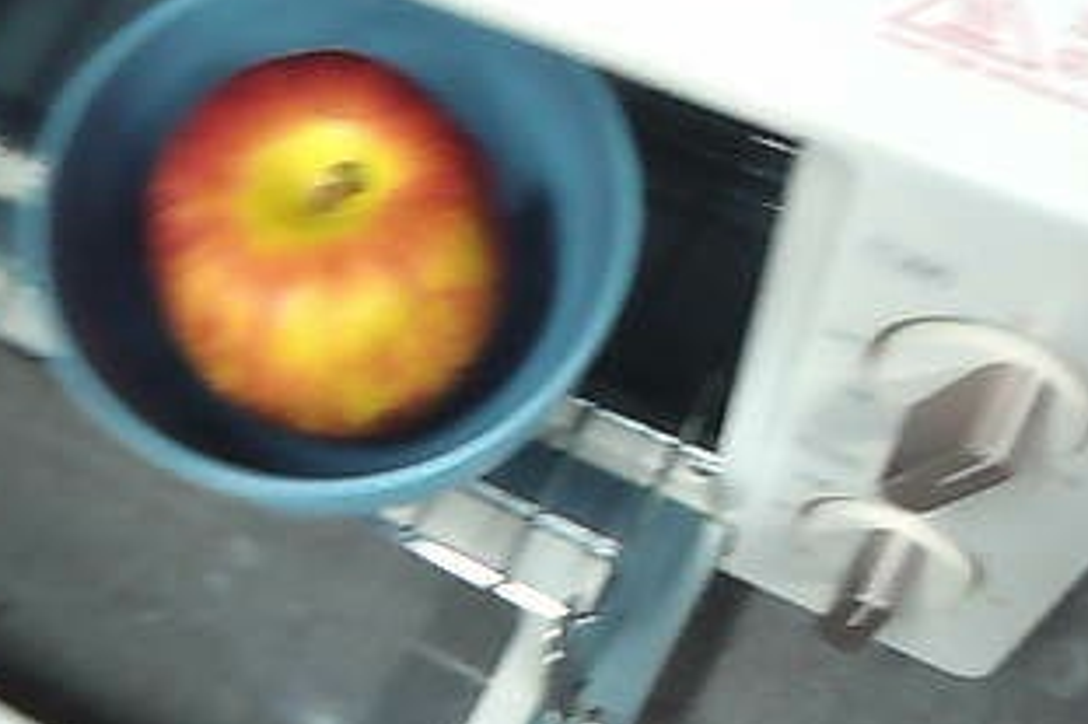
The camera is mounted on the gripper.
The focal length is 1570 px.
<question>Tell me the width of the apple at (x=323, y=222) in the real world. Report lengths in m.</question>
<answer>0.068 meters</answer>
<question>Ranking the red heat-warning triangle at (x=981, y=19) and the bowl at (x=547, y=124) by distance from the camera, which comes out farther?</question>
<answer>The bowl</answer>
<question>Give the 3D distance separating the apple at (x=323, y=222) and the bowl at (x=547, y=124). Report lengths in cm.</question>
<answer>5.0 centimeters</answer>
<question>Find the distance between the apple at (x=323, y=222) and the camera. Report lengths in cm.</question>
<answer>30.2 centimeters</answer>
